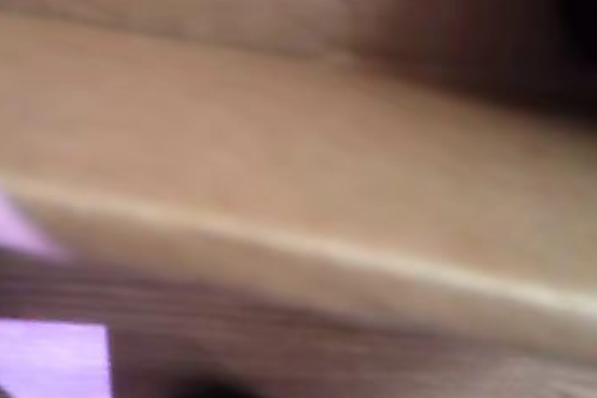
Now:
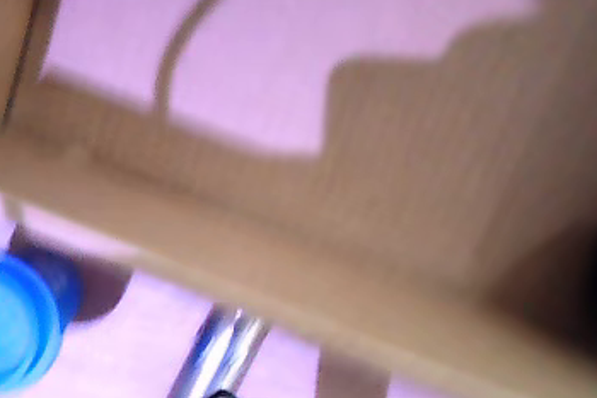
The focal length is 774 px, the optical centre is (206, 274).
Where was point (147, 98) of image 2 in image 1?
out of view
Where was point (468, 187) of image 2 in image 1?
out of view
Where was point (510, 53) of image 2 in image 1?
out of view
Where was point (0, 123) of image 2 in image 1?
out of view
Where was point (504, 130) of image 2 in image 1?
out of view
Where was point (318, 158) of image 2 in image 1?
out of view
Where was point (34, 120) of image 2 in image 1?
out of view
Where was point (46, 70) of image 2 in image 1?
out of view
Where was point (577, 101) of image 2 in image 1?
out of view
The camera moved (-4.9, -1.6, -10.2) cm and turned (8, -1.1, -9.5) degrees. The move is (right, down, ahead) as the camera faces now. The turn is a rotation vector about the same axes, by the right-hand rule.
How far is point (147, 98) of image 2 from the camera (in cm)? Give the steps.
In image 1: out of view, so can't triangulate
Estimated depth ≈ 21.8 cm
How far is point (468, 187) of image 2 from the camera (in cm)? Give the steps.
In image 1: out of view, so can't triangulate
Estimated depth ≈ 21.0 cm
